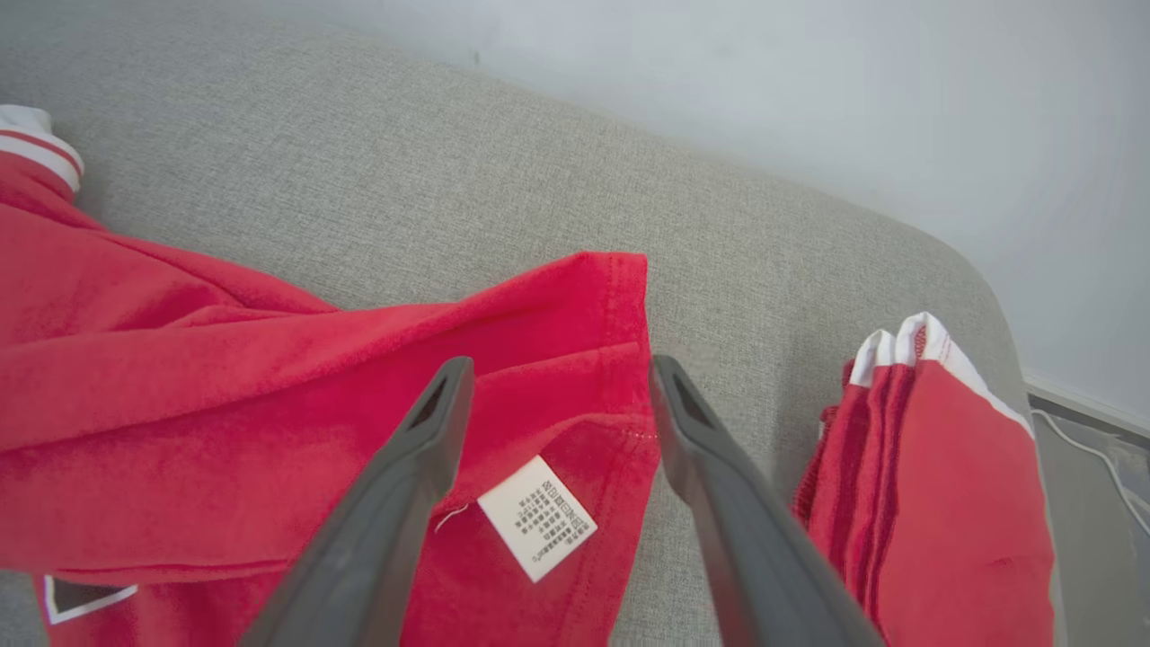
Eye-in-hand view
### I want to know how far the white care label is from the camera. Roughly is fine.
Estimated at 14 cm.

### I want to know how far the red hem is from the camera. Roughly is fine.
Estimated at 19 cm.

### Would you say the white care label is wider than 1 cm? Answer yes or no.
yes

